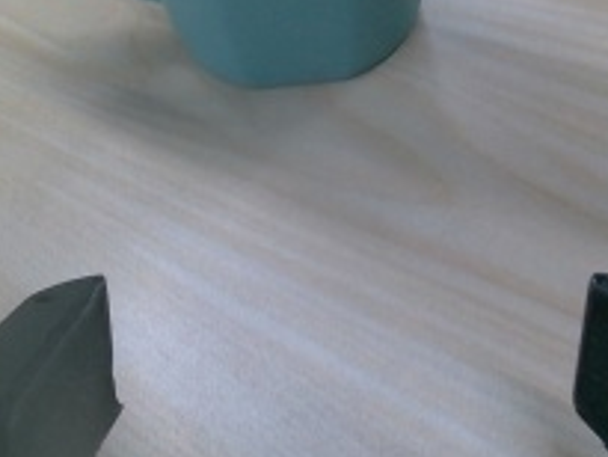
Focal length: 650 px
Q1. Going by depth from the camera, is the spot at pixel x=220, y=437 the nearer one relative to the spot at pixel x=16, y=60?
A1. Yes.

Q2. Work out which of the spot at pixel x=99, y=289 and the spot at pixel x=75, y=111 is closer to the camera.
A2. The spot at pixel x=99, y=289 is closer.

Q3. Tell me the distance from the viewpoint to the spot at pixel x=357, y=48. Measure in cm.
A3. Estimated at 17.1cm.

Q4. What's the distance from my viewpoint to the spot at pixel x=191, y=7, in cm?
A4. Approximately 16.4cm.

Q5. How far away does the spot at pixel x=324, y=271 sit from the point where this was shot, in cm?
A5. About 14.2cm from the camera.

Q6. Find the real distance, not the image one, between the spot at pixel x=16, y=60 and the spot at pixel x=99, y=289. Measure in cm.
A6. It's about 14.2cm.

